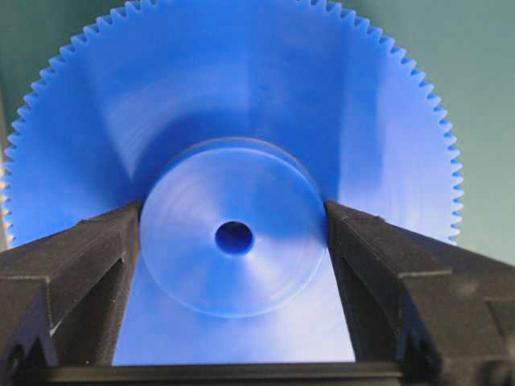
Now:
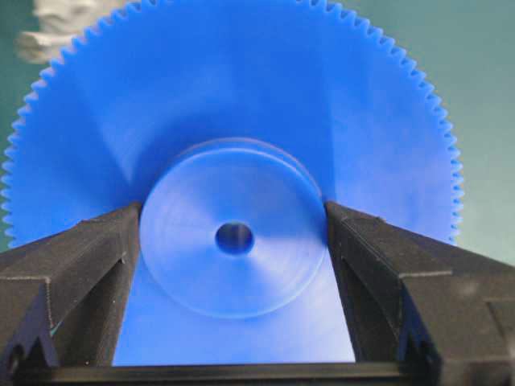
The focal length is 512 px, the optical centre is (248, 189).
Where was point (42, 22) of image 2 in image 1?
out of view
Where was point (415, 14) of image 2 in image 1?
out of view
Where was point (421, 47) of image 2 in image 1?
out of view
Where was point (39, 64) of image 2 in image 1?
out of view
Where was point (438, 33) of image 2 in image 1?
out of view
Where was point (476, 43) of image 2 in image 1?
out of view
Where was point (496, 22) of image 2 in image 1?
out of view
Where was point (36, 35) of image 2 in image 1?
out of view
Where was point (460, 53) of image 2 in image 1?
out of view
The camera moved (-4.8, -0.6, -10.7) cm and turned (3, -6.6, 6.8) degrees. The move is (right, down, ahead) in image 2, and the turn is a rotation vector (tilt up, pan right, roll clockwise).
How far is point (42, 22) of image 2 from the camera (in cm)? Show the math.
In image 1: out of view, so can't triangulate
Estimated depth ≈ 29.5 cm
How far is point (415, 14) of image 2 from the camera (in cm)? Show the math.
In image 1: out of view, so can't triangulate
Estimated depth ≈ 28.7 cm
